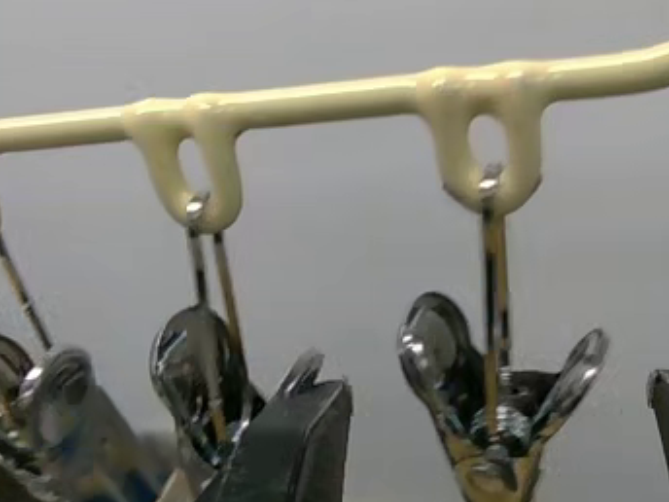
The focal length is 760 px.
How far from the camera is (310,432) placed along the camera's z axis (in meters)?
0.082

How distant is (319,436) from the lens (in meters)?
0.083

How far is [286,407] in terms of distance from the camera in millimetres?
90

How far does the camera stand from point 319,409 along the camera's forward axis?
8.9 centimetres

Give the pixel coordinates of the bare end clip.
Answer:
[494, 423]
